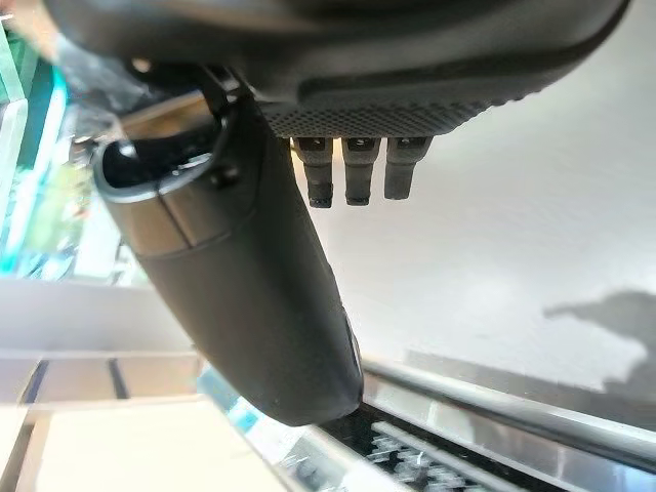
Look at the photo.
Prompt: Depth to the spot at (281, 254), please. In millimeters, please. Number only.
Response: 66

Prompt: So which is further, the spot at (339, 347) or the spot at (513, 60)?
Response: spot at (339, 347)

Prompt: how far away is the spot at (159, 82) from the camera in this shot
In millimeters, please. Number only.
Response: 47

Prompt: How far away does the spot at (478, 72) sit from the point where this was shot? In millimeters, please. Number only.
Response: 48

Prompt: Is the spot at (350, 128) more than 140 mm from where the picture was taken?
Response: no

